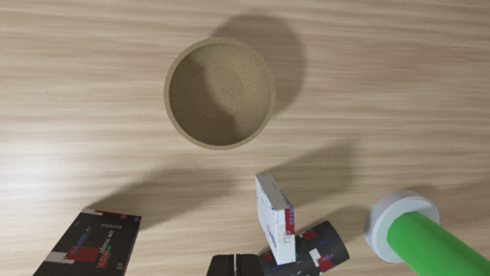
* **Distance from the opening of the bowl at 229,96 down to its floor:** 34 millimeters
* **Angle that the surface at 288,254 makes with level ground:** 0 deg
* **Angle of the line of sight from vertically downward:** 18 deg
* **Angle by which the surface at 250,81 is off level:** 53 deg
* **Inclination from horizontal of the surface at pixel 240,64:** 54 deg
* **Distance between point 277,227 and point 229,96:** 127 millimeters
